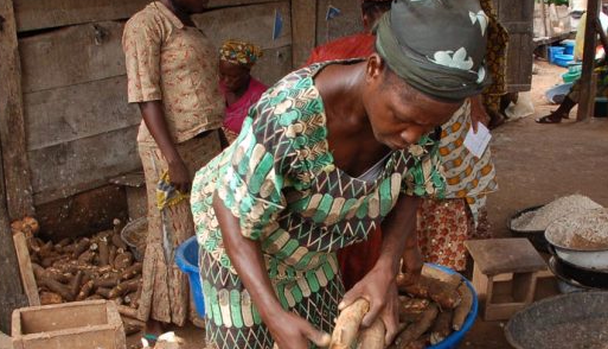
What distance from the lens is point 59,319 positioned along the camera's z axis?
2.35m

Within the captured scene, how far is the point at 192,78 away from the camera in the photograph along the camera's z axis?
146 inches

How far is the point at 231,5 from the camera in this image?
5.67 meters

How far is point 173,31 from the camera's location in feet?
11.9

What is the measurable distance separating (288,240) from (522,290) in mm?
2602

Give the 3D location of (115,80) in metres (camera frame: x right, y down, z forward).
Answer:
(-1.35, -0.67, 5.12)

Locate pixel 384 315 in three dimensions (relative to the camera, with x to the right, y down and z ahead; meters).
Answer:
(0.22, 0.38, 1.88)

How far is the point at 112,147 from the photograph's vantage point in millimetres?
5232

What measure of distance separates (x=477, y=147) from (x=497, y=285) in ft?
2.91

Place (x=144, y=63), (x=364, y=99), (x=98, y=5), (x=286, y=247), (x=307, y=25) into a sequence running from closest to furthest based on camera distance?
(x=364, y=99) → (x=286, y=247) → (x=144, y=63) → (x=98, y=5) → (x=307, y=25)

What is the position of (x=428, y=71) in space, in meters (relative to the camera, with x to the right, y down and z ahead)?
(0.26, -0.22, 1.49)

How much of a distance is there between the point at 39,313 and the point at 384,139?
4.46 feet

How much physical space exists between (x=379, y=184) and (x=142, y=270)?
2739 millimetres

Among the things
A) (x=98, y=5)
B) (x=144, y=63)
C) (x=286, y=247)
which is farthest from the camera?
(x=98, y=5)

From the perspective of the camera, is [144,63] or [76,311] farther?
[144,63]

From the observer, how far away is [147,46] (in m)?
3.52

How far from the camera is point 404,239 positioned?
2148mm

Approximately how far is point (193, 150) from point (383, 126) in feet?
7.87

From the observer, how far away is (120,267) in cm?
475

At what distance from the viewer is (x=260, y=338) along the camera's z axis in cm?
219

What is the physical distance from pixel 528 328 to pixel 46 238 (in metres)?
3.31
